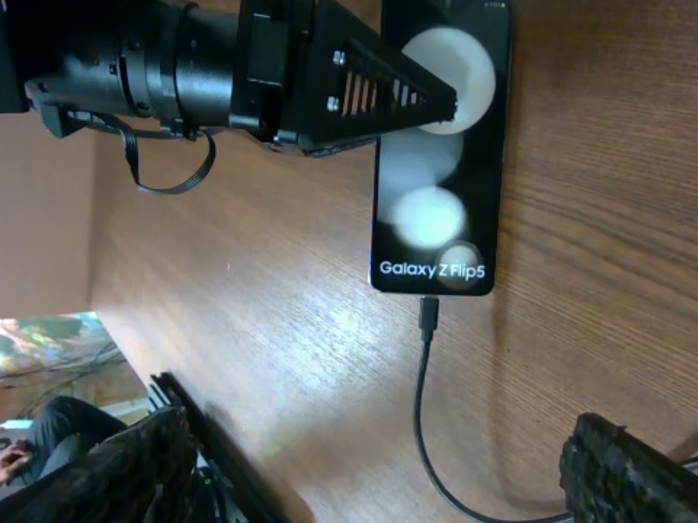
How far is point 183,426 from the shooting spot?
3.75 inches

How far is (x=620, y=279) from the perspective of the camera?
21.7 centimetres

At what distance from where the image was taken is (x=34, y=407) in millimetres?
2130

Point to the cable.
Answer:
[419,422]

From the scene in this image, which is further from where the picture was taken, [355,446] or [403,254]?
[355,446]

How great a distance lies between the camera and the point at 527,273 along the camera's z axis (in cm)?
25.3

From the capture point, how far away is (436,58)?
0.841ft

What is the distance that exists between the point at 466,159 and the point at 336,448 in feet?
0.830

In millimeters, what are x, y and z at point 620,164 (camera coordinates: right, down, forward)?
(129, -46, 215)

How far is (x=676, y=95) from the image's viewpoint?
0.196 m

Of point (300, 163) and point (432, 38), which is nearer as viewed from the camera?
point (432, 38)

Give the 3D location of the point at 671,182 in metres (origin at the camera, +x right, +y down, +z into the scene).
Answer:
(0.144, -0.035, 0.199)

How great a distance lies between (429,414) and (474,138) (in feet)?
0.582

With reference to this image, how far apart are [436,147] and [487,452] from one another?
0.182 metres

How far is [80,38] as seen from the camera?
21.2 centimetres

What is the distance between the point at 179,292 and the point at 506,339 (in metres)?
0.443

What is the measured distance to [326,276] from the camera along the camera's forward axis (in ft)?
1.254

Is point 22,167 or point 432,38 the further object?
point 22,167
